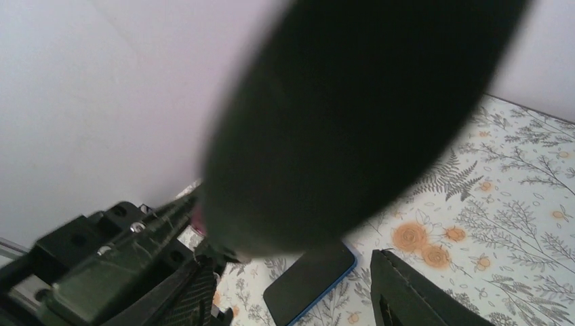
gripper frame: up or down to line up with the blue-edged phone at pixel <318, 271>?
down
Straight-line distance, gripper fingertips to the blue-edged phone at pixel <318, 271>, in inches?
13.8 in
